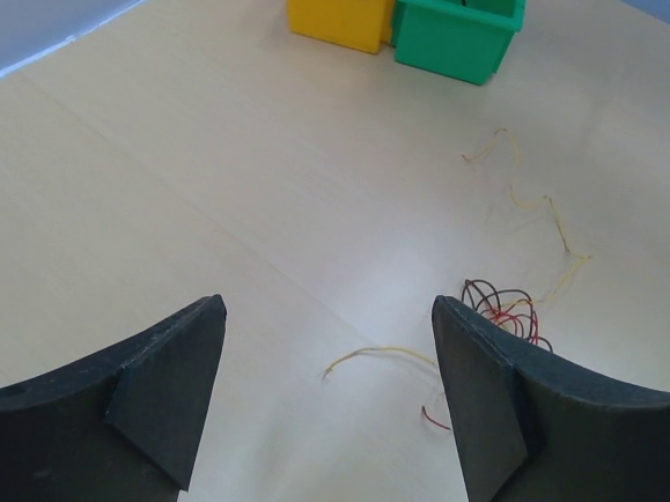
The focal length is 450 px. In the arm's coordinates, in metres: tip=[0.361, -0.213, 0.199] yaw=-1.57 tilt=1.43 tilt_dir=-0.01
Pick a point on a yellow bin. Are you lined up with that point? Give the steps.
Yellow bin: at (344, 8)
Spot straight below the gripper: (316, 418)
Gap right in the picture ≈ 0.014 m
Gap up in the picture ≈ 0.383 m
Picture right, in the arm's axes = (cos(yaw), sin(yaw)) = (cos(-1.57), sin(-1.57)) = (0.001, -1.000)
Picture up, in the arm's axes = (-sin(yaw), cos(yaw)) = (1.000, 0.001)
Move = gap right * picture right + gap up * picture up = 0.014 * (0.001, -1.000) + 0.383 * (1.000, 0.001) = (0.383, -0.014) m
Goal = tip + move = (0.361, -0.213) + (0.383, -0.014) = (0.744, -0.227) m
Length of the move = sqrt(0.383^2 + (-0.014)^2) = 0.383 m
Lined up (within 0.02 m)? 0.383 >= 0.02, so no
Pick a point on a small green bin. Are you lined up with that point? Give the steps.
Small green bin: at (454, 34)
Spot straight below the gripper: (316, 418)
Gap right in the picture ≈ 0.122 m
Gap up in the picture ≈ 0.349 m
Picture right, in the arm's axes = (cos(yaw), sin(yaw)) = (cos(-1.57), sin(-1.57)) = (0.001, -1.000)
Picture up, in the arm's axes = (-sin(yaw), cos(yaw)) = (1.000, 0.001)
Move = gap right * picture right + gap up * picture up = 0.122 * (0.001, -1.000) + 0.349 * (1.000, 0.001) = (0.349, -0.122) m
Goal = tip + move = (0.361, -0.213) + (0.349, -0.122) = (0.710, -0.335) m
Length of the move = sqrt(0.349^2 + (-0.122)^2) = 0.370 m
Lined up (within 0.02 m)? 0.370 >= 0.02, so no
